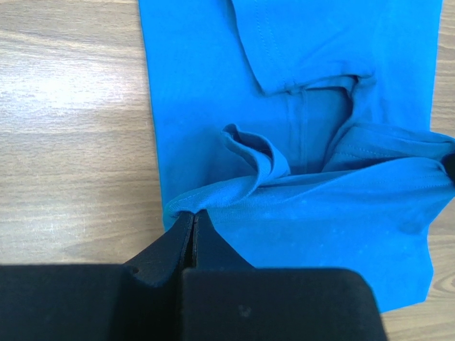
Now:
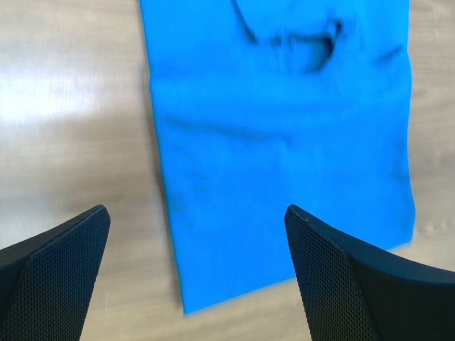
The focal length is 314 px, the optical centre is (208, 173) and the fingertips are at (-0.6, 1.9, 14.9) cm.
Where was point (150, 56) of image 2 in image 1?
[154, 112]
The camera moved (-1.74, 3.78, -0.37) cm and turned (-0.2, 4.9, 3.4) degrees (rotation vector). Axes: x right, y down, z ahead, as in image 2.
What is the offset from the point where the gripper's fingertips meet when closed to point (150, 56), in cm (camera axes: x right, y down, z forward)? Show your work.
In image 1: (154, 112)
Lens distortion: small
Without the rotation = (154, 112) rotated by (0.2, -4.9, -3.4) degrees = (122, 114)
Shift in y = 114 - 56 = 58 px
Pixels from centre = 114 - 173 = -59 px
Depth = (focal length * move down - pixels from centre * move ahead) / shift = (314 * 3.78 - (-59) * (-0.37)) / 58 = (1186.92 - 21.83) / 58 = 1165.09 / 58 = 20.1 cm
Right of the camera = (x - centre x) * depth / focal length = (150 - 208) * 20.1 / 314 = -3.7 cm
Down from the camera = (y - centre y) * depth / focal length = (56 - 173) * 20.1 / 314 = -7.5 cm
Offset = (right, down, depth) - fingertips = (-3.7, -7.5, 20.1) - (-0.6, 1.9, 14.9) = (-3.1, -9.4, 5.2) cm
Would closing now pinch that exact spot? no
